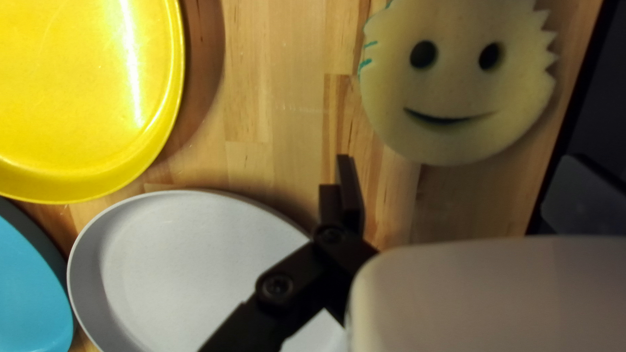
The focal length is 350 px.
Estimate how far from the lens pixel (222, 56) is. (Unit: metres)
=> Roughly 0.225 metres
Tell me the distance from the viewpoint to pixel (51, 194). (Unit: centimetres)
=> Roughly 26.4 centimetres
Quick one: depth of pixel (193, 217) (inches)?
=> Roughly 11.0 inches
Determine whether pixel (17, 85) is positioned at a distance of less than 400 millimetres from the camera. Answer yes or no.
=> Yes
